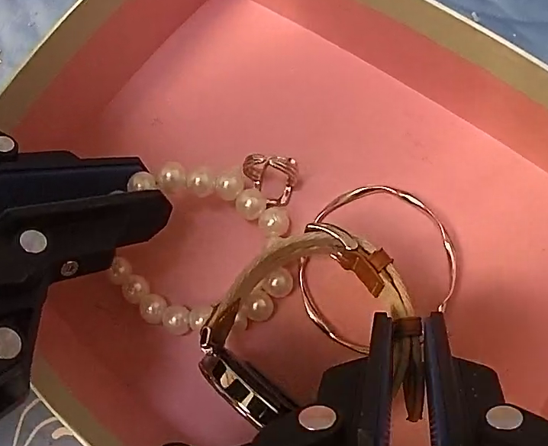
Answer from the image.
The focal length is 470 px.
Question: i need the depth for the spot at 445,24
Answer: approximately 11.8 cm

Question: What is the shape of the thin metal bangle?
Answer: Roughly circular, slightly wavy

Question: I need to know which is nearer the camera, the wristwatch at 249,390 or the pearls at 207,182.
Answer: the wristwatch

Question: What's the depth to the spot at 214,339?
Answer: approximately 13.3 cm

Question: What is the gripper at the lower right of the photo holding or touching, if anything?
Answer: It is gripping the strap of a wristwatch.

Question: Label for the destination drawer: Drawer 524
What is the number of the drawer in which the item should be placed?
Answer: Drawer 524

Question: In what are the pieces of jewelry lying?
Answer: In a box with a pink interior

